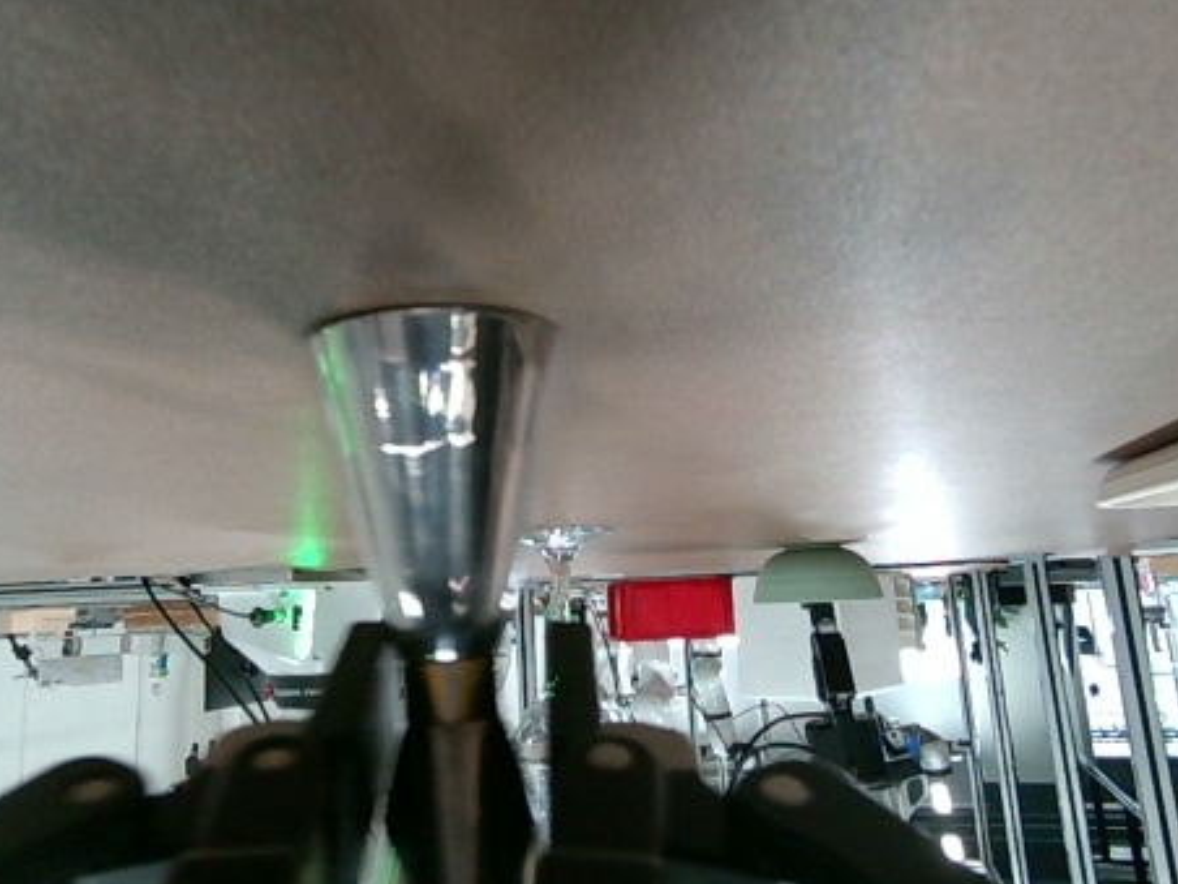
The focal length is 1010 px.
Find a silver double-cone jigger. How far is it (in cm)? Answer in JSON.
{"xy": [428, 384], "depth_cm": 13.9}
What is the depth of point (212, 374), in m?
0.175
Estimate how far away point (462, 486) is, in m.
0.140
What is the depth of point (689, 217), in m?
0.112
